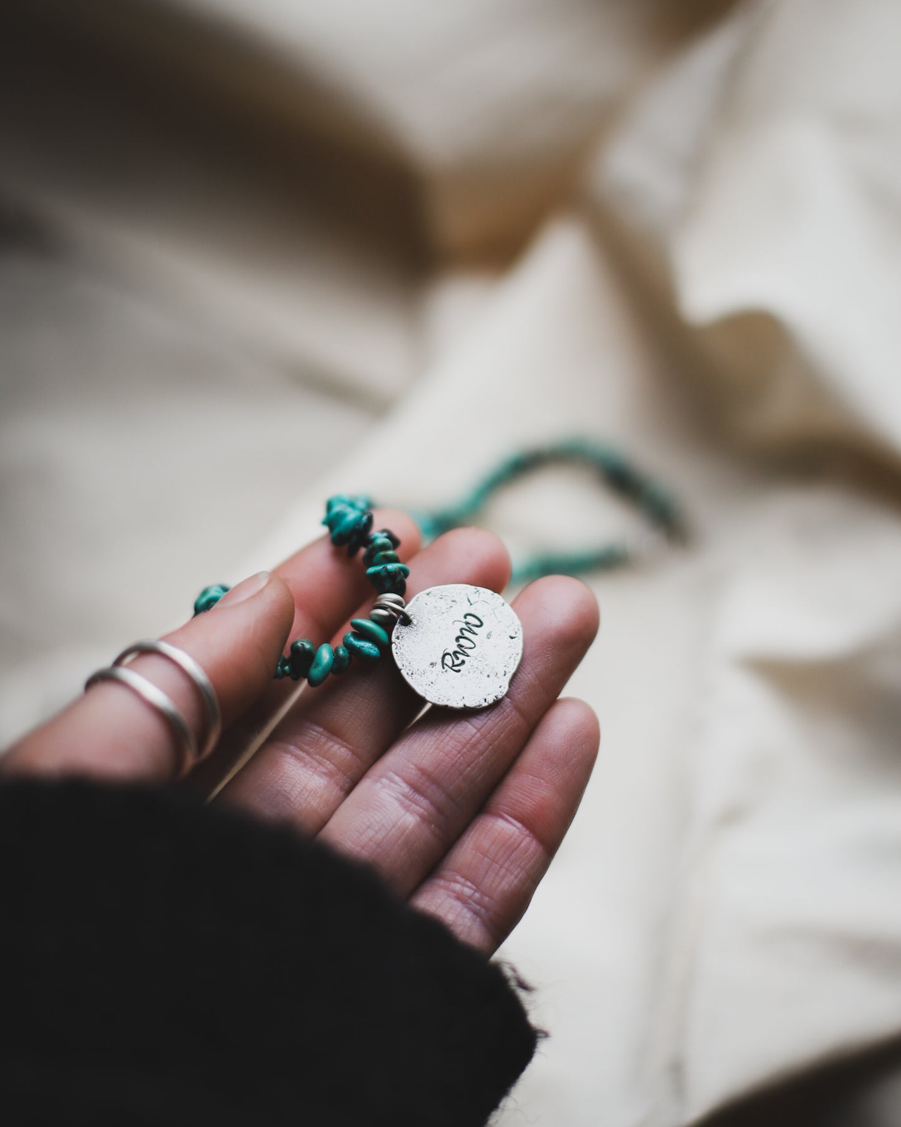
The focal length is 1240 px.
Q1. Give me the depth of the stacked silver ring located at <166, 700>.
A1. 17.5 cm

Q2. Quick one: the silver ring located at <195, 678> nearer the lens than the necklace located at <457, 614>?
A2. Yes

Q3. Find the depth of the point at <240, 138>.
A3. 30.5 cm

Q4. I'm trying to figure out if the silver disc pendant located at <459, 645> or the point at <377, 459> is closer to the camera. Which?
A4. The silver disc pendant located at <459, 645>

